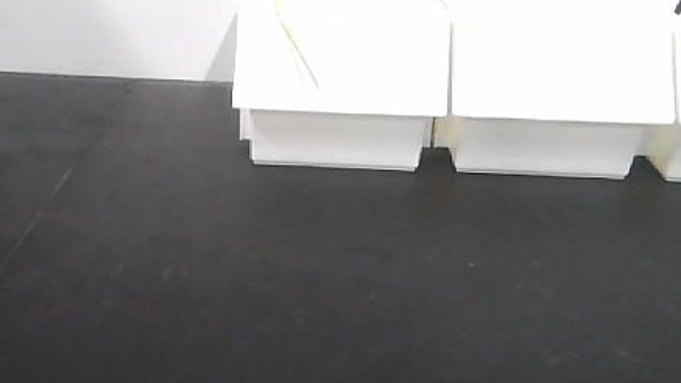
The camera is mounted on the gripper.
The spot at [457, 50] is 92 millimetres above the work surface.
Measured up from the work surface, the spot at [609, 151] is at 26 millimetres.
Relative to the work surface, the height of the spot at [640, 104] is 63 millimetres.
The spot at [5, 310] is 0 millimetres above the work surface.
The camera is 243 millimetres above the work surface.
